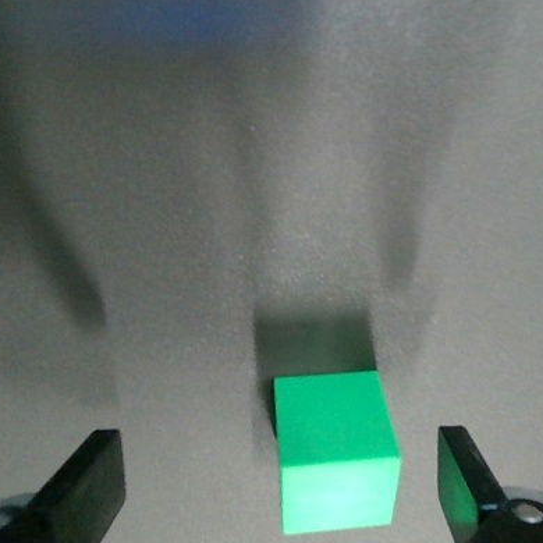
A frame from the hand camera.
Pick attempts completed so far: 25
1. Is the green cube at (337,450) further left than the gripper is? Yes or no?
no
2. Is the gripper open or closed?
The gripper is open.
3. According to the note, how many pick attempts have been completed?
25 pick attempts
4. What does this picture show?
A bright green cube sits on a plain grey surface between two black gripper fingers, with soft shadows and a blurry blue patch at the top.
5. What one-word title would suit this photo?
Cube
